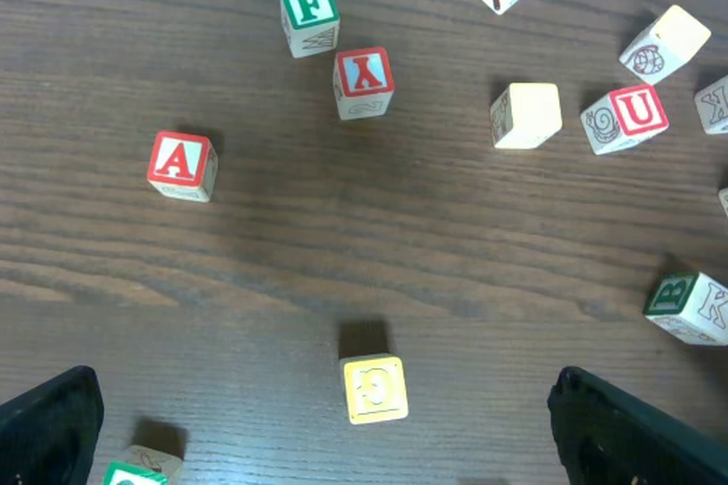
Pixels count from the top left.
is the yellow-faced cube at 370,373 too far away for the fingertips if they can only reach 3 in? yes
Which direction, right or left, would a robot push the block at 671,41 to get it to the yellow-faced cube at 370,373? left
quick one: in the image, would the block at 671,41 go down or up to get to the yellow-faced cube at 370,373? down
